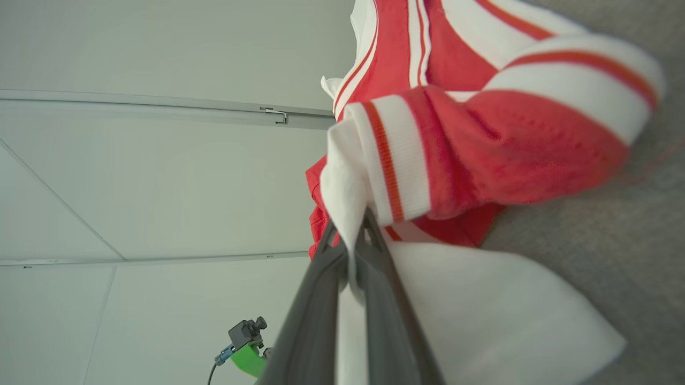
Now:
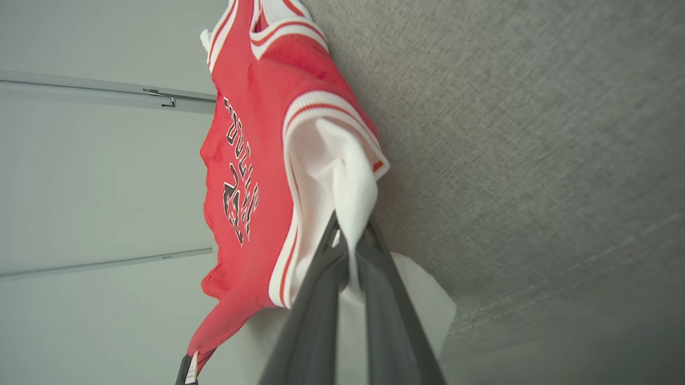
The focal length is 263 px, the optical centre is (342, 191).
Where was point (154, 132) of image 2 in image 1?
[267, 148]
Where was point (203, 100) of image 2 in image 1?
[314, 115]
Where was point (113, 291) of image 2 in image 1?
[224, 284]
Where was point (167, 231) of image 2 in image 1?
[271, 235]
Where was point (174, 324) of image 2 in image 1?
[272, 322]
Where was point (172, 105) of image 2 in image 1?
[285, 121]
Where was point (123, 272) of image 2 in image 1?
[233, 267]
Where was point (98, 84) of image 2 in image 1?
[221, 104]
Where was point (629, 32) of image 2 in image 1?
out of view
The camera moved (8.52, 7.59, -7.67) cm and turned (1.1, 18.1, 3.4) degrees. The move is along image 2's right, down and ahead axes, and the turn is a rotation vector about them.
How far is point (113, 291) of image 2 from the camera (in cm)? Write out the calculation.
Same point in image 1: (224, 284)
Lens distortion: too large to triangulate
Depth by eye ≈ 99.6 cm
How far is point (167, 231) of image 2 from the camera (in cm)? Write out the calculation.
Same point in image 1: (271, 235)
Lens distortion: small
Without the rotation = (271, 235) rotated by (-1.1, -18.1, -3.4) degrees = (173, 255)
Parallax in y = 255 - 231 = 24 px
Pixels from centre = 255 - 191 = 64 px
Depth = (focal length × move down - pixels from centre × move ahead) / parallax = (263 × 7.59 - 64 × (-7.67)) / 24 = (1996.17 - (-490.88)) / 24 = 2487.05 / 24 = 103.6 cm
